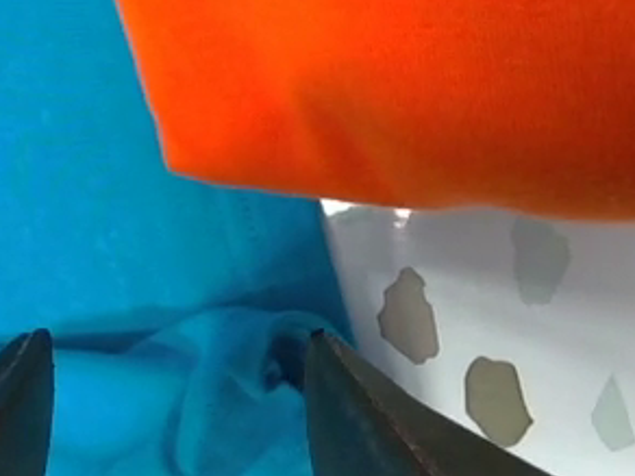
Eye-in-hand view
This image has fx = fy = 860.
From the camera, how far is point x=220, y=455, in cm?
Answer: 19.4 centimetres
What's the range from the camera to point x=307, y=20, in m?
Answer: 0.104 metres
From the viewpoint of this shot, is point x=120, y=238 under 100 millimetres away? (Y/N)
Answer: N
